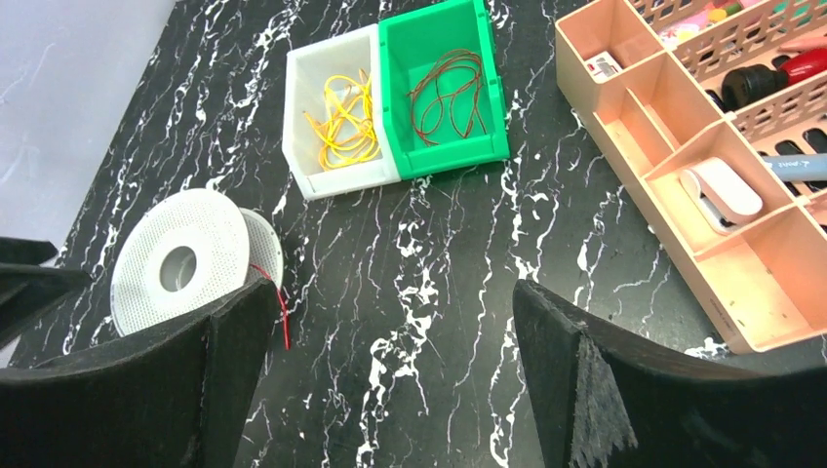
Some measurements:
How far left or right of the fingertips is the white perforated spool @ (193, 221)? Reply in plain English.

Close to 25cm to the left.

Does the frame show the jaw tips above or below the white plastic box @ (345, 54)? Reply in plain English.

In the frame, the jaw tips are below the white plastic box @ (345, 54).

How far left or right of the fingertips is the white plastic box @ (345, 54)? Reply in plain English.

Close to 7cm to the left.

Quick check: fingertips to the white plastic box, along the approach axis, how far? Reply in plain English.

Around 42cm to go.

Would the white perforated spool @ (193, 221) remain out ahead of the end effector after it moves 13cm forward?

Yes.

